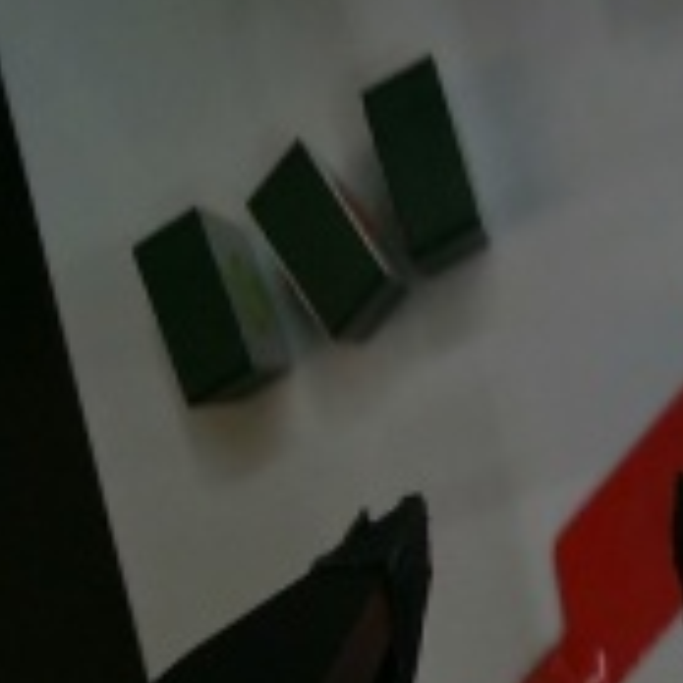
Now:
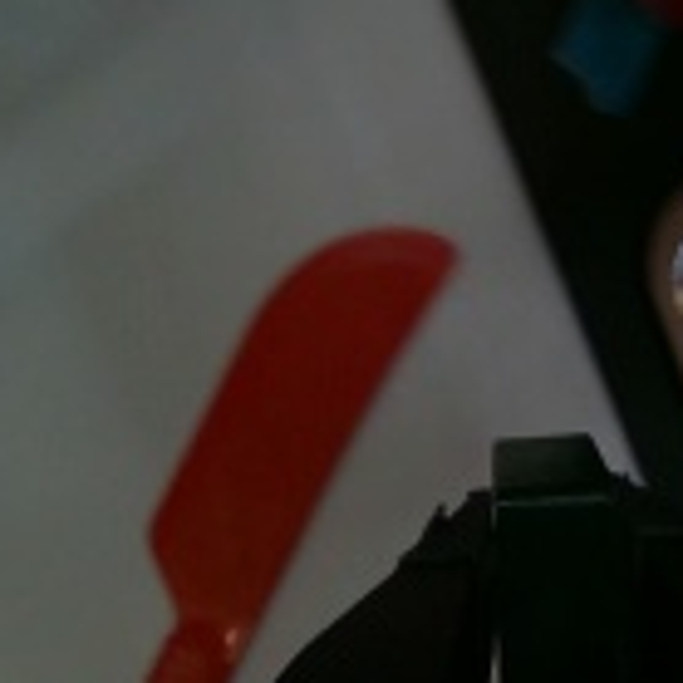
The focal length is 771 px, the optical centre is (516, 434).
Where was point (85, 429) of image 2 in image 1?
[518, 431]
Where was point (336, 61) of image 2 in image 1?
out of view
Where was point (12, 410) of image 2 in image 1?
[455, 393]
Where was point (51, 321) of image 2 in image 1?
[510, 324]
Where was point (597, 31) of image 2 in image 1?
out of view
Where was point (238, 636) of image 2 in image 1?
[613, 670]
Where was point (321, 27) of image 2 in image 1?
out of view
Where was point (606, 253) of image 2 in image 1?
out of view
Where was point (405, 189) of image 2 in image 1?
out of view
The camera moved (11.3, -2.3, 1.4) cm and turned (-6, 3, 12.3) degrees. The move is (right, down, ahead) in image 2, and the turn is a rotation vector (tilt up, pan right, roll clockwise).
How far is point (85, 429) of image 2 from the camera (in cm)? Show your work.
Same point in image 1: (518, 431)
Lens distortion: small
With the camera's turn undone = (518, 431) rotated by (6, -3, -12.3) degrees = (468, 354)
Disparity in x = 468 − 85 = 383 px
Pixels from centre = 468 − 516 = -48 px
Depth = (focal length × move right − pixels from centre × move ahead) ÷ disparity = (771 × 11.3 − (-48) × 1.4) ÷ 383 = (8712.3 − (-67.2)) ÷ 383 = 8779.5 ÷ 383 = 22.9 cm
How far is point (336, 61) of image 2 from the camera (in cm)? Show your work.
Same point in image 1: out of view, so can't triangulate
Depth by eye ≈ 21.6 cm
